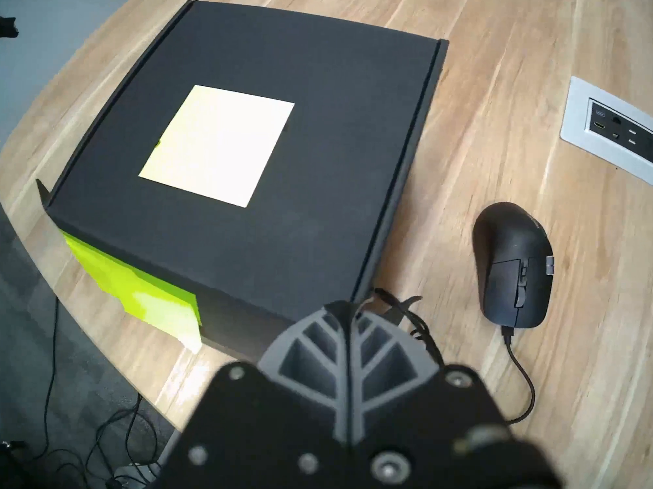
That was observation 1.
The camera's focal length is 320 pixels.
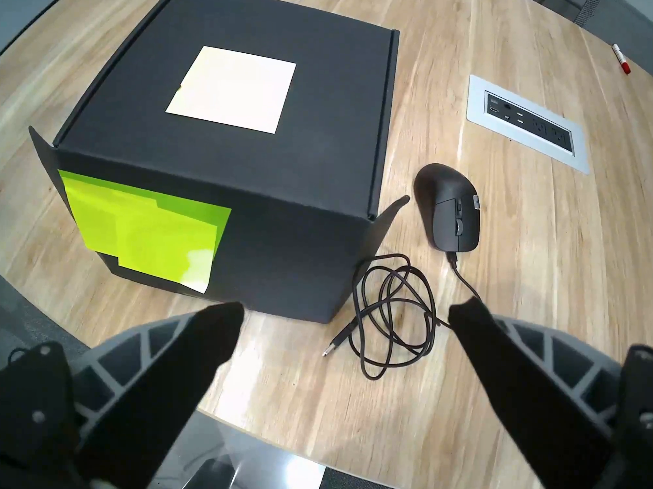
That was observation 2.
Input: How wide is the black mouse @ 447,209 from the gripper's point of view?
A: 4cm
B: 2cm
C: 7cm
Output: C: 7cm
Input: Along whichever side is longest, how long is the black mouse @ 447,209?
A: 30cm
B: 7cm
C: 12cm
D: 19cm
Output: C: 12cm
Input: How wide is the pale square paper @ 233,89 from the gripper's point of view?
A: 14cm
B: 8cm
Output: B: 8cm
